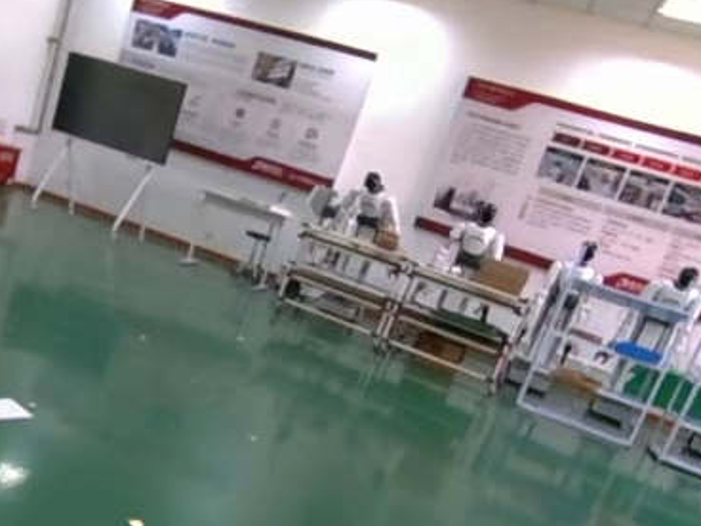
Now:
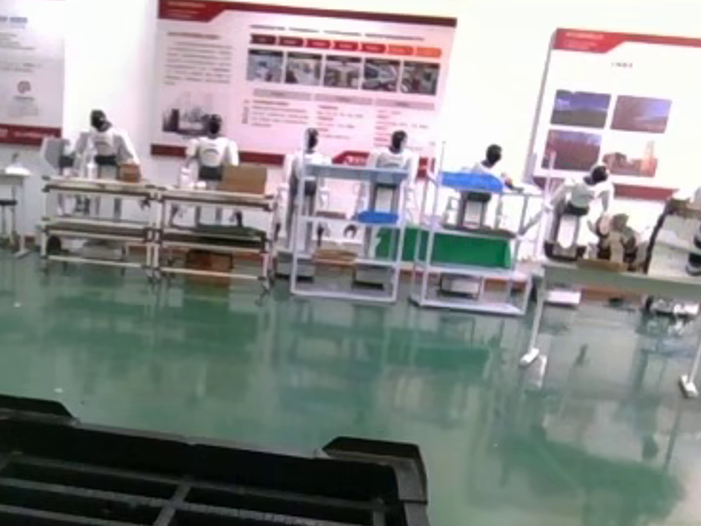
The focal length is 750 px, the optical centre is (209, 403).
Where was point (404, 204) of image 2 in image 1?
[673, 346]
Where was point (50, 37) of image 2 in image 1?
[350, 93]
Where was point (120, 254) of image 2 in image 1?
[353, 315]
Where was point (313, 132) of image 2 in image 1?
[591, 245]
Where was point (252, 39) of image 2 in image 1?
[554, 136]
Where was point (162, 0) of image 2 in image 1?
[472, 81]
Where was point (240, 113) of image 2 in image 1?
[519, 207]
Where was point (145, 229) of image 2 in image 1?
[385, 298]
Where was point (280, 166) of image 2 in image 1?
[545, 272]
